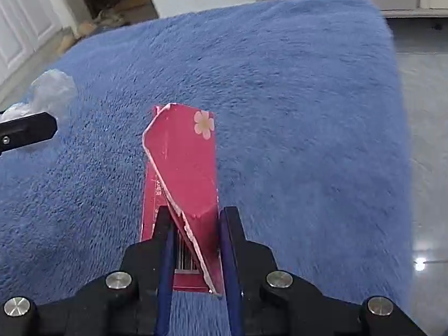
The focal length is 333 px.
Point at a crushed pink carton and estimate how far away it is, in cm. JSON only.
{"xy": [182, 168], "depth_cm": 12.9}
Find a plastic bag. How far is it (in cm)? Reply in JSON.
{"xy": [52, 90], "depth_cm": 22.0}
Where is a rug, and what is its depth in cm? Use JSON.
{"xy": [283, 107], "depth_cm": 30.2}
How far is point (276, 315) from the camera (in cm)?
7.2
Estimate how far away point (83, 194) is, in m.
0.309
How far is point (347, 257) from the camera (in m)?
0.181
